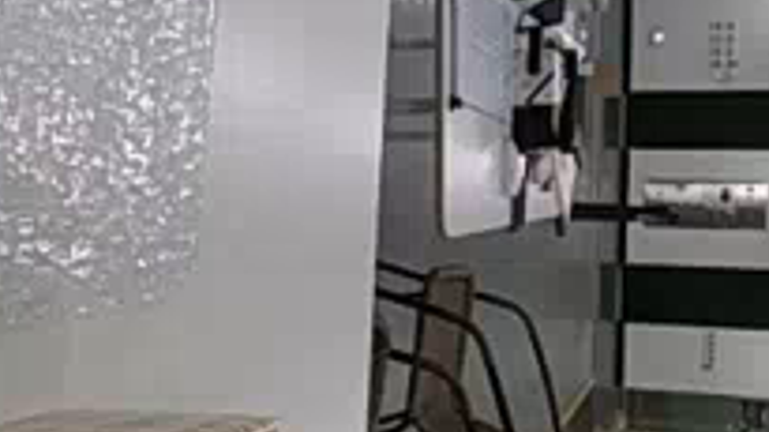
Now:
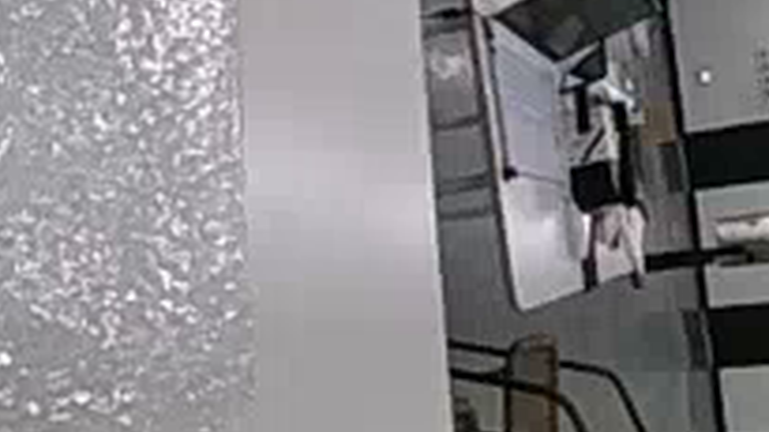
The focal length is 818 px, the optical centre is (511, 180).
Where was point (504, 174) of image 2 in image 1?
[450, 103]
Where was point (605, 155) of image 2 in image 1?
[550, 100]
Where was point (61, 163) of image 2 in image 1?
[46, 25]
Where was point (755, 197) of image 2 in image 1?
[687, 162]
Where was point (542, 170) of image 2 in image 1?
[486, 105]
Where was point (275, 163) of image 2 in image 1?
[240, 57]
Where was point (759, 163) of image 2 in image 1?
[696, 131]
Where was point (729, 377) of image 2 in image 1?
[634, 332]
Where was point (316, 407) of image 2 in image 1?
[250, 293]
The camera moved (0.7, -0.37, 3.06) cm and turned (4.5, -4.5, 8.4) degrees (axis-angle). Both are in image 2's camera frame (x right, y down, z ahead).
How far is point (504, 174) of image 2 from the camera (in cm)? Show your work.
Match in image 1: (450, 103)
Lens distortion: small
With the camera's turn undone = (450, 103) rotated by (-4.5, 4.5, -8.4) degrees = (508, 172)
Disparity in x = 508 - 504 = 4 px, too small to triangulate
Depth by eye ~ 122.4 cm
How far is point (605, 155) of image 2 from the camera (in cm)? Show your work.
Match in image 1: (550, 100)
Lens distortion: small
With the camera's turn undone = (550, 100) rotated by (-4.5, 4.5, -8.4) degrees = (607, 154)
Disparity in x = 607 - 605 = 2 px, too small to triangulate
Depth by eye ~ 155.6 cm
